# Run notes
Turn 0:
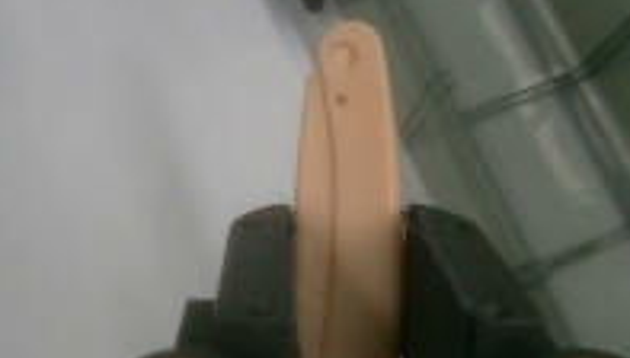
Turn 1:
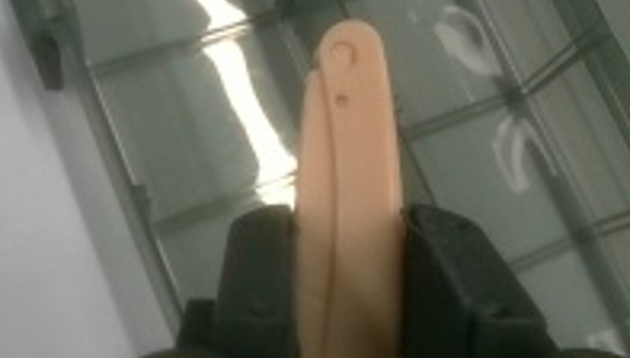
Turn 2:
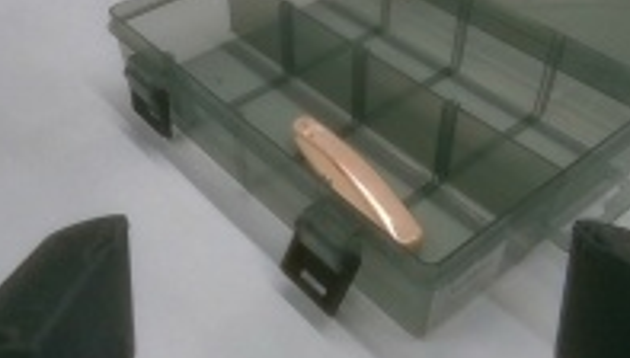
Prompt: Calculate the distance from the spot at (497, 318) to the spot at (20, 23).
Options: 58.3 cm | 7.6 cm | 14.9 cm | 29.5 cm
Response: 29.5 cm

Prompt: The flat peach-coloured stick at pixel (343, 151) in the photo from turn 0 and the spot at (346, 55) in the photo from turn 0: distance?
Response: 1.2 cm

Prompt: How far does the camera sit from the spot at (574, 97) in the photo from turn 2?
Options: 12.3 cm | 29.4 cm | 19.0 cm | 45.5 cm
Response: 29.4 cm

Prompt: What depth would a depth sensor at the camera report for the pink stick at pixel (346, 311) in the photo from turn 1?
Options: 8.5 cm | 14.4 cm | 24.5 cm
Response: 8.5 cm

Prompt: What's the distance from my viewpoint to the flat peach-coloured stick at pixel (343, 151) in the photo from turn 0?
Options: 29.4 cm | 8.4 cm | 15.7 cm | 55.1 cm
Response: 8.4 cm

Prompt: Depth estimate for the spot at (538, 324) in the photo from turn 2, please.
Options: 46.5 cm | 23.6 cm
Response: 23.6 cm

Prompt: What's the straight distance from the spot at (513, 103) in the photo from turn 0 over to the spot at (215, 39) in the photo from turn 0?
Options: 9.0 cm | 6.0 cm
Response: 9.0 cm

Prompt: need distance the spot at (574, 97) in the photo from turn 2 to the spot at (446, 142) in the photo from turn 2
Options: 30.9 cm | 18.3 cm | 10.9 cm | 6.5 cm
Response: 6.5 cm

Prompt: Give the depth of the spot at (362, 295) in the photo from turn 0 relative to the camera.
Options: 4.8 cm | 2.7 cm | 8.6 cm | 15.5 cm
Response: 8.6 cm

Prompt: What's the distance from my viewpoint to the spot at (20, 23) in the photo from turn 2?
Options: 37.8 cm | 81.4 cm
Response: 37.8 cm

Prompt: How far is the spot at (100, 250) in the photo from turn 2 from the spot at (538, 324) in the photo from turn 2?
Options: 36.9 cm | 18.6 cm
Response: 18.6 cm

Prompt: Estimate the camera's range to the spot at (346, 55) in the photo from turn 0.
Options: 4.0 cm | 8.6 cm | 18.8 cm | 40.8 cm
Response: 8.6 cm

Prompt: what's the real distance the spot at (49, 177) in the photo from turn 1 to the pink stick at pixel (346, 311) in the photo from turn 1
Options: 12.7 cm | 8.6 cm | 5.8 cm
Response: 12.7 cm

